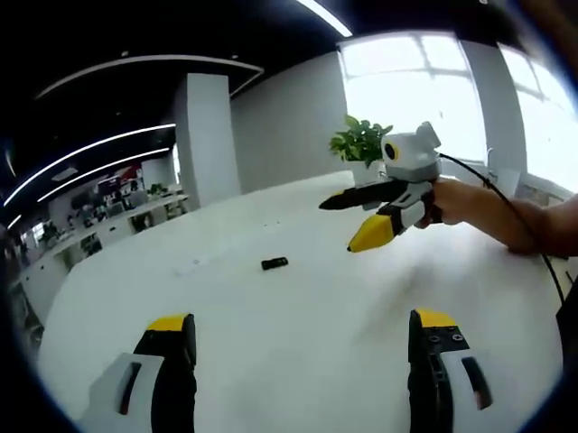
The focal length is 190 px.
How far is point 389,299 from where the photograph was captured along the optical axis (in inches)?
7.65

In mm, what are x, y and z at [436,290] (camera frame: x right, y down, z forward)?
(174, 80, 185)

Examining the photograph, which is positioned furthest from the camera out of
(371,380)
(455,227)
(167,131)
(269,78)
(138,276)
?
(167,131)

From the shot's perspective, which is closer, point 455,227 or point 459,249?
point 459,249

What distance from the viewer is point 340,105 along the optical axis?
206.9 cm

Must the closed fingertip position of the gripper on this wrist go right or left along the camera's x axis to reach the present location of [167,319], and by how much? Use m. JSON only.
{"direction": "left", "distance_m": 0.072}

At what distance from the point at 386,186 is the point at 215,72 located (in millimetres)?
3467

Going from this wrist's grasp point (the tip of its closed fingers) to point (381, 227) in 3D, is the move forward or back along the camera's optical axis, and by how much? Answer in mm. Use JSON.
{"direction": "forward", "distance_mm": 46}

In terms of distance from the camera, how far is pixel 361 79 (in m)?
1.820

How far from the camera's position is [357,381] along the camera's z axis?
111mm

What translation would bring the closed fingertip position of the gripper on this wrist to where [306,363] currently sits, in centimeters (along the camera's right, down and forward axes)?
(1.0, 6.9, 1.3)

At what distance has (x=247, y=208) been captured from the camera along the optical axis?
706 millimetres

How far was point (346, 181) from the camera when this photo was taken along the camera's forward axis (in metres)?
1.083

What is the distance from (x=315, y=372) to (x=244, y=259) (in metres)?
0.245

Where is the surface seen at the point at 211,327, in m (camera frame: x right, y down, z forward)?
(-0.099, 0.115, 0.183)

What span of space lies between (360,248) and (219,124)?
2773 mm

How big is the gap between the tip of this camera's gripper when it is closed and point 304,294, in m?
0.110

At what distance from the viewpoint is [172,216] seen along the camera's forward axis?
366.5 centimetres

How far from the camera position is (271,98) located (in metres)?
2.575

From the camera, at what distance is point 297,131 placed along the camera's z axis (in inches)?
100.61

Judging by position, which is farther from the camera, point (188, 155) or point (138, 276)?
point (188, 155)

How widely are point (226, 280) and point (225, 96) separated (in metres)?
2.889

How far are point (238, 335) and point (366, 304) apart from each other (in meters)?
0.144

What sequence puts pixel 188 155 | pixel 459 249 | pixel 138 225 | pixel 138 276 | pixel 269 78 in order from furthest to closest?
pixel 138 225, pixel 269 78, pixel 188 155, pixel 138 276, pixel 459 249

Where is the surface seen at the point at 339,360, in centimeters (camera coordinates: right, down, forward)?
(3.6, 11.6, 13.5)

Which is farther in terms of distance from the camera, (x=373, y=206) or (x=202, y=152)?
(x=202, y=152)

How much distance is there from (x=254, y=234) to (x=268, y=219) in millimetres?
109
